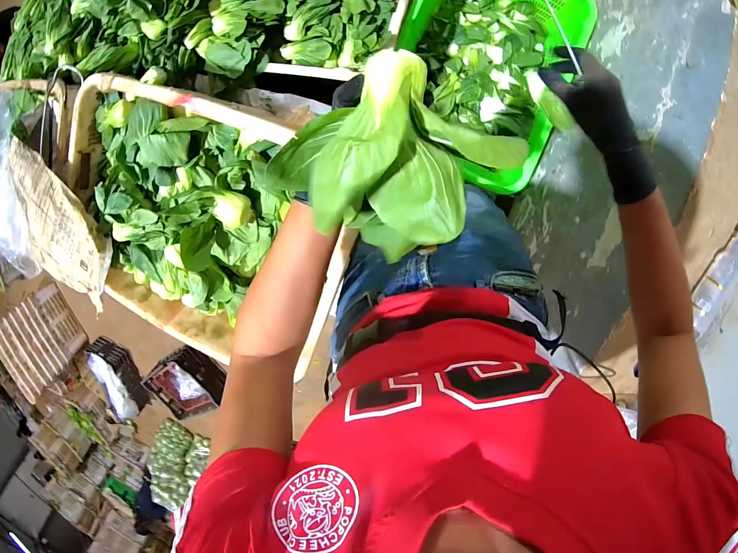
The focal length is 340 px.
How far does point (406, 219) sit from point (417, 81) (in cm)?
11.2

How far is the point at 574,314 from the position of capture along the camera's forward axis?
0.587 meters

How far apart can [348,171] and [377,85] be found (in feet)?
0.238

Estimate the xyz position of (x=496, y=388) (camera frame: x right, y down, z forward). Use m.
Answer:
(0.078, 0.071, 0.196)

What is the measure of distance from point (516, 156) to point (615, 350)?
0.455 metres

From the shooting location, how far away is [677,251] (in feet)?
0.744

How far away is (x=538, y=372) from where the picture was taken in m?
0.203

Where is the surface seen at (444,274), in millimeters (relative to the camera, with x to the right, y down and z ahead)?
(94, -2, 418)

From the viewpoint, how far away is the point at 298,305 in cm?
32.2

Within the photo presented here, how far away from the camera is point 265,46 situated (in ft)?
2.333

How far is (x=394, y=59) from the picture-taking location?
22.1cm

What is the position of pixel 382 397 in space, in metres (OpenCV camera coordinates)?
(0.008, 0.077, 0.208)

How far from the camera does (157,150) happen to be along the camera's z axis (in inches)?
18.57

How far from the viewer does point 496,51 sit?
0.856 metres

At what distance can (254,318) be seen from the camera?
313 millimetres
